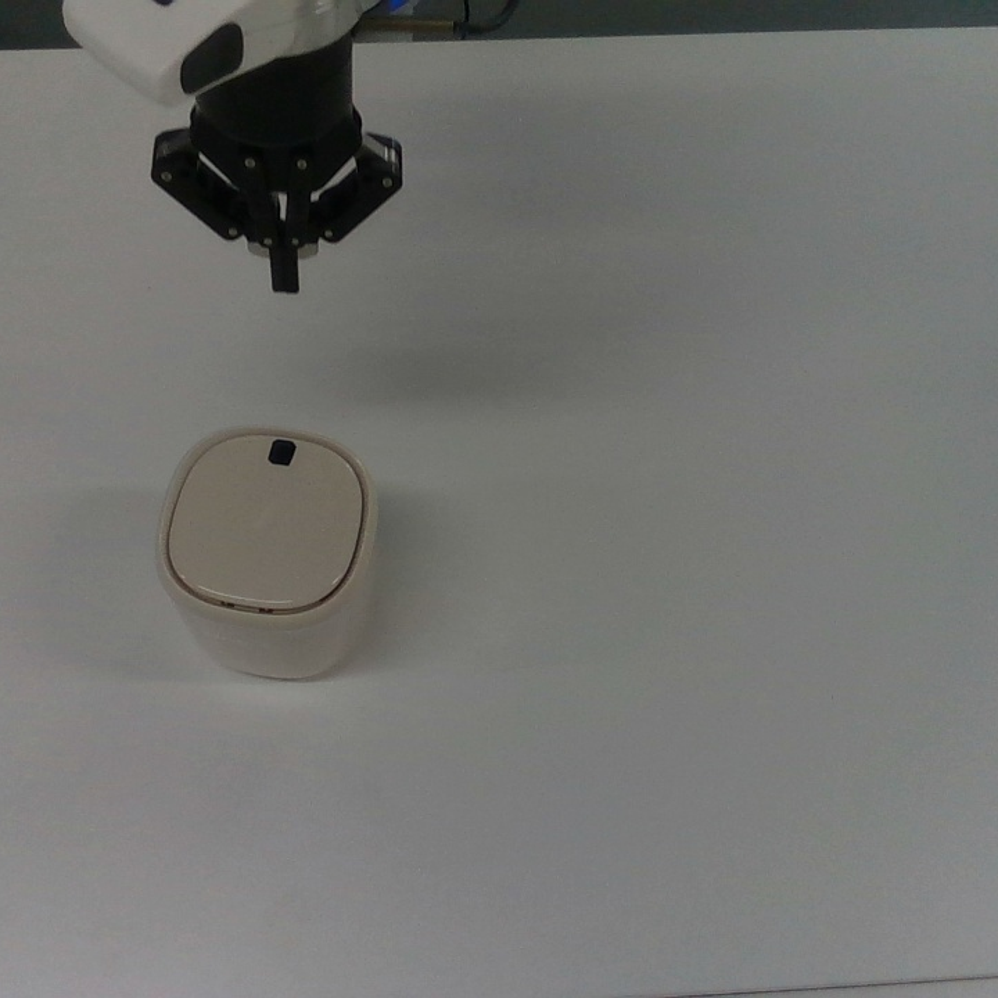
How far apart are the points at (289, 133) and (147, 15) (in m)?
0.09
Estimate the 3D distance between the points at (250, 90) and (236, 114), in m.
0.02
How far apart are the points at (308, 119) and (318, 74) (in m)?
0.02
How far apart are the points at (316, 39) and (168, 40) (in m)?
0.07
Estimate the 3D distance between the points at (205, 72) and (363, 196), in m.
0.14
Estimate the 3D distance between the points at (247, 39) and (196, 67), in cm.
2.5
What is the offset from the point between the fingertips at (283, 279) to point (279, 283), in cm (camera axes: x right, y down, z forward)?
-0.1, 0.4, -1.1
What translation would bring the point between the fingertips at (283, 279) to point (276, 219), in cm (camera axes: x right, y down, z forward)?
0.1, -2.5, -3.8
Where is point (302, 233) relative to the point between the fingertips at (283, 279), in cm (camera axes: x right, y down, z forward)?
1.6, -1.6, -4.7
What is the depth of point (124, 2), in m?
0.49
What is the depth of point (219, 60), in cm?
49.5
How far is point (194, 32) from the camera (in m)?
0.48
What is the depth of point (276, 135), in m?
0.56
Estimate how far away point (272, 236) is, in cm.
64.8
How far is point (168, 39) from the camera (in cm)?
47.8
